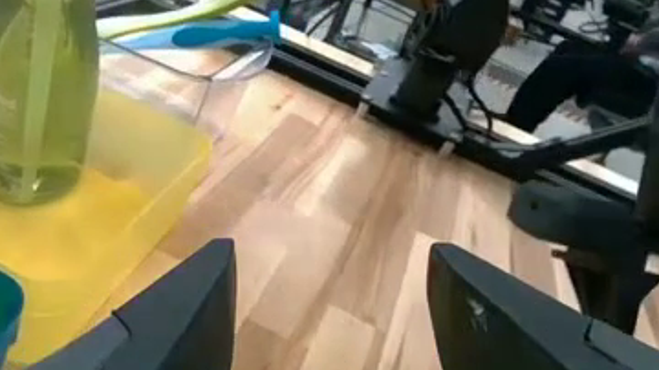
> Where along the depth axis is point [129, 110], counting from the camera?
The depth is 429 millimetres.
> Based on this photo, what's the distance between point [592, 165] and point [352, 211]?
roughly 405 millimetres
> What distance separates point [304, 52] from the camera?
That's 818 millimetres.
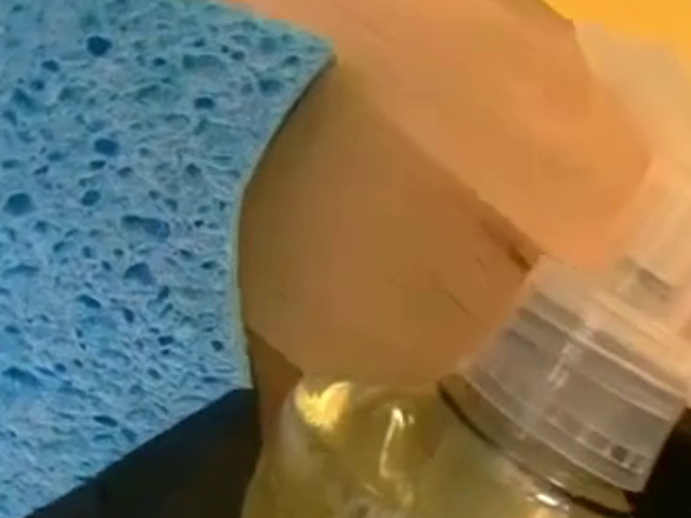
> Where along the depth axis is point [595, 453], counting from the camera?
The depth is 81 millimetres.
> Based on this photo, what's the distance between point [519, 430] and point [582, 255]?
roughly 42 millimetres
> What distance separates point [321, 5] from the camera?
That's 112 millimetres.
